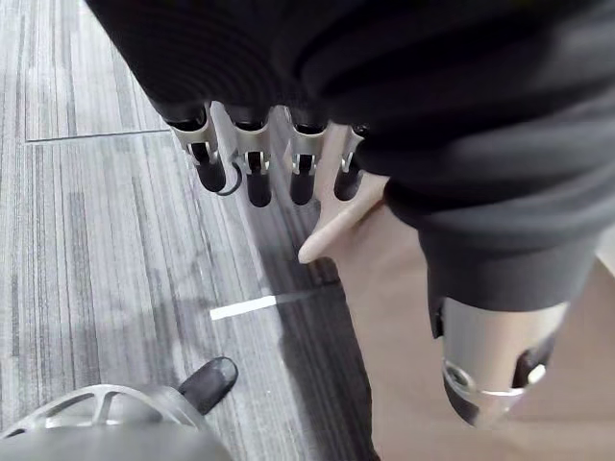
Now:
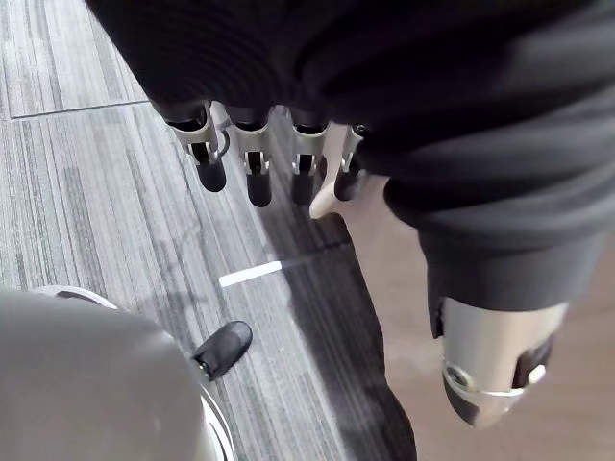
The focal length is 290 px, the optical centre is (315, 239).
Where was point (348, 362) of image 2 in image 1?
[338, 411]
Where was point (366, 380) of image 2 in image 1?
[357, 433]
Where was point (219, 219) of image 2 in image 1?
[216, 251]
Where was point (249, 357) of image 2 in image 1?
[232, 398]
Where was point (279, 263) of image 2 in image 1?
[273, 298]
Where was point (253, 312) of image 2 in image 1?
[241, 349]
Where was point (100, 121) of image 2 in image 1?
[110, 148]
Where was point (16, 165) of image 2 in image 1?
[24, 188]
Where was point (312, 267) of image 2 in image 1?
[308, 305]
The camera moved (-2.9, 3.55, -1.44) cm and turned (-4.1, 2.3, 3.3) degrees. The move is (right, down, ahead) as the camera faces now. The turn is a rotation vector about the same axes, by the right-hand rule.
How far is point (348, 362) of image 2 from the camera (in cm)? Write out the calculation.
Match in image 1: (338, 411)
Lens distortion: small
Without the rotation = (338, 411) rotated by (4.1, -2.3, -3.3) degrees = (335, 382)
Shift in y = 382 - 362 = 20 px
Pixels from centre = 382 - 239 = 143 px
Depth = (focal length × move down - pixels from centre × move ahead) / shift = (290 × 3.55 - 143 × (-1.44)) / 20 = (1029.5 - (-205.92)) / 20 = 1235.42 / 20 = 61.8 cm
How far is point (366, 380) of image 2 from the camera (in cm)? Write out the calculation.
Match in image 1: (357, 433)
Lens distortion: small
Without the rotation = (357, 433) rotated by (4.1, -2.3, -3.3) degrees = (354, 401)
Shift in y = 401 - 380 = 21 px
Pixels from centre = 401 - 239 = 162 px
Depth = (focal length × move down - pixels from centre × move ahead) / shift = (290 × 3.55 - 162 × (-1.44)) / 21 = (1029.5 - (-233.28)) / 21 = 1262.78 / 21 = 60.1 cm
